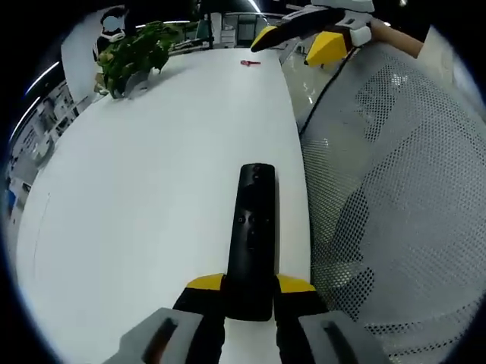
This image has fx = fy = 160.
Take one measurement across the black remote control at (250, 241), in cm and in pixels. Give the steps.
Actual size ≈ 3.6 cm
Opposite edges: (231, 240), (275, 243)
Size in the image = √((275 - 231)² + (243 - 240)²) = 44 px
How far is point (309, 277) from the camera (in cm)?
12.5
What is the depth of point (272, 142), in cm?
21.5
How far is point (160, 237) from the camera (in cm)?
14.0
